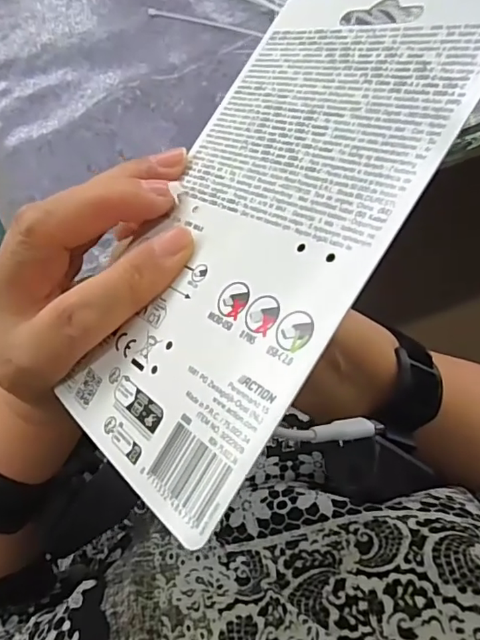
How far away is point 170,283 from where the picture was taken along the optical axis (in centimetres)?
17.9

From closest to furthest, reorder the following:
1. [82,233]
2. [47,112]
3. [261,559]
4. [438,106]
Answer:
[438,106]
[82,233]
[261,559]
[47,112]

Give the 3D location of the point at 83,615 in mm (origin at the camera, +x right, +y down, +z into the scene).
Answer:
(-70, 131, 234)

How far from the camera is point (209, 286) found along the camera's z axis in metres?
0.171

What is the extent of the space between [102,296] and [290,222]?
64 mm

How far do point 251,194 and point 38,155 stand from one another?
0.262 m

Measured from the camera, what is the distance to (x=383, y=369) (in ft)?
0.949

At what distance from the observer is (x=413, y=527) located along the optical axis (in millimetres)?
240

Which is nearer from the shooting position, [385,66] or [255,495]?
[385,66]

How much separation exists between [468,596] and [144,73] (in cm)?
36.9

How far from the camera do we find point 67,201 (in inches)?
7.02

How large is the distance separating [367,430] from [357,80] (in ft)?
0.451

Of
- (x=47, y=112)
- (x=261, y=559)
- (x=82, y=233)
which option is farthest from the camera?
(x=47, y=112)

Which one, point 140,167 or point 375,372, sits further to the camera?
point 375,372

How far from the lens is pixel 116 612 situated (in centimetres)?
22.8

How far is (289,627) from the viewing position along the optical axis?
220mm

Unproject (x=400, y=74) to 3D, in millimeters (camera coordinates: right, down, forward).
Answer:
(47, -73, 162)

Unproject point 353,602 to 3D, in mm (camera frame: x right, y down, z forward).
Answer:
(49, 122, 231)

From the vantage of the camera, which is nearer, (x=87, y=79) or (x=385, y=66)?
(x=385, y=66)

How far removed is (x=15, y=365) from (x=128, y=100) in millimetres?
262

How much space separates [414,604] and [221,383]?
142 millimetres

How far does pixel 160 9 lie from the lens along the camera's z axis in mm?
388

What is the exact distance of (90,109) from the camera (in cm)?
38.2
